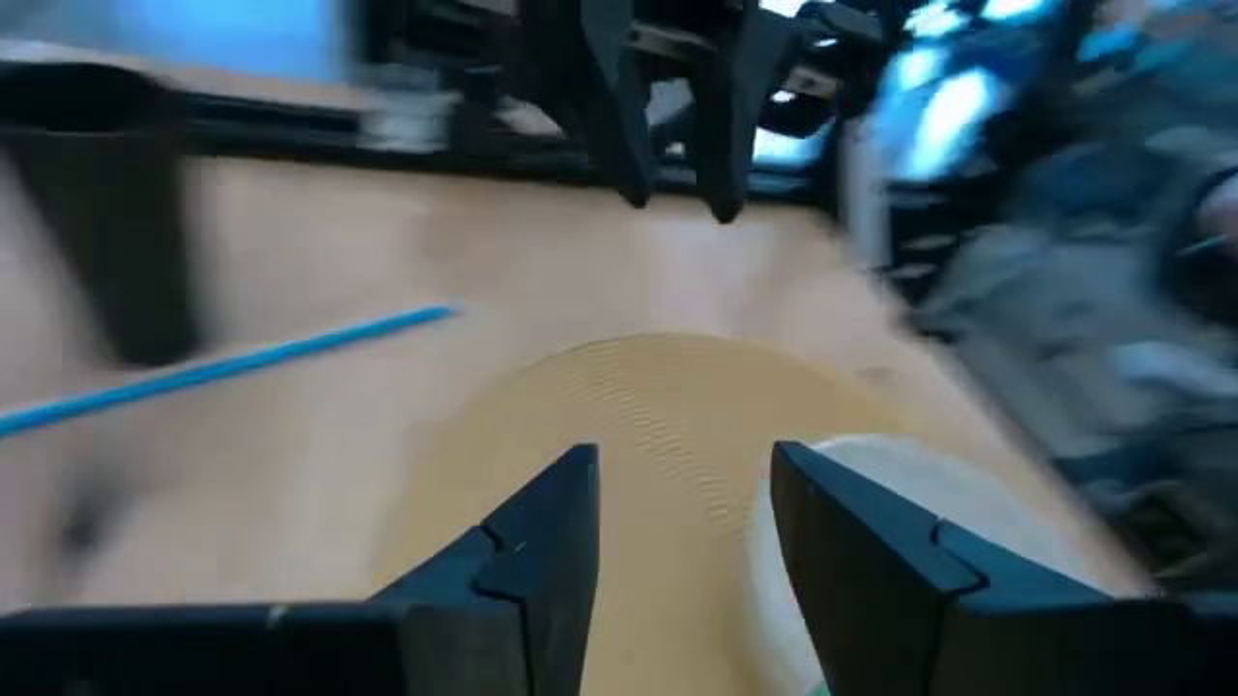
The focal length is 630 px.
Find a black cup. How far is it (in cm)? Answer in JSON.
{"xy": [91, 118], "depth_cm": 28.5}
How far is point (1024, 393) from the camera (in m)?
1.836
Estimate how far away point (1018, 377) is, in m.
1.896
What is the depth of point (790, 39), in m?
0.249
